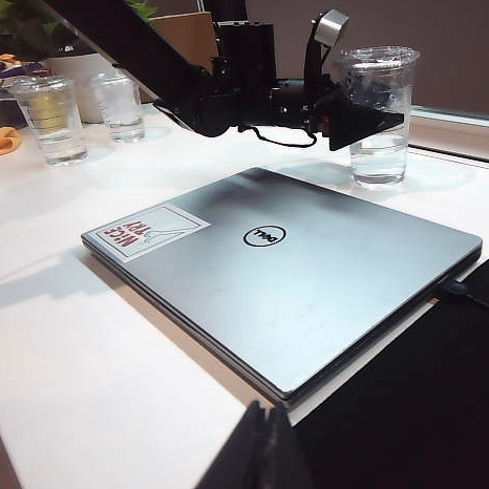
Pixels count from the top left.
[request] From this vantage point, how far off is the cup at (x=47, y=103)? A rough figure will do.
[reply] 70 cm
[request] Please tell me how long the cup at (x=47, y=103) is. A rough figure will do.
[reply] 13 cm
